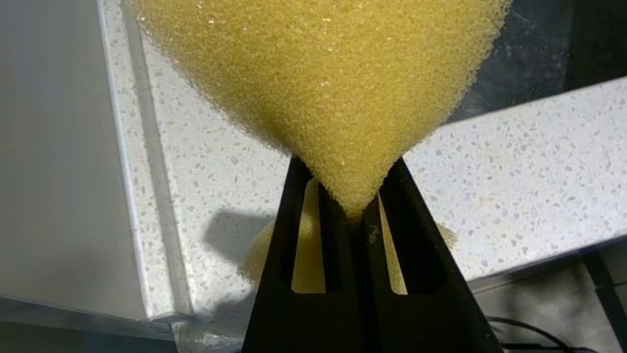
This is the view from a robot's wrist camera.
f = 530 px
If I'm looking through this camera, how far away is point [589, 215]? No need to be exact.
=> 34 centimeters
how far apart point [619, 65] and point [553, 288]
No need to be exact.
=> 67 centimeters
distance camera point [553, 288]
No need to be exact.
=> 115 centimeters
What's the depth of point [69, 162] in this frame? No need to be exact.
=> 22 centimeters
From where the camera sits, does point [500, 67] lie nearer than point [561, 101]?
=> No
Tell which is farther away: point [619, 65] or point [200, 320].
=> Point [619, 65]
